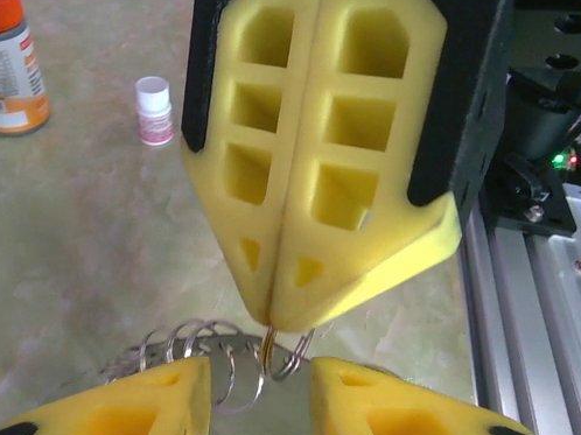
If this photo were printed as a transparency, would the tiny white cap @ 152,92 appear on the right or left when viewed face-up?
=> left
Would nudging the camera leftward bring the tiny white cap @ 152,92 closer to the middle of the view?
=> yes
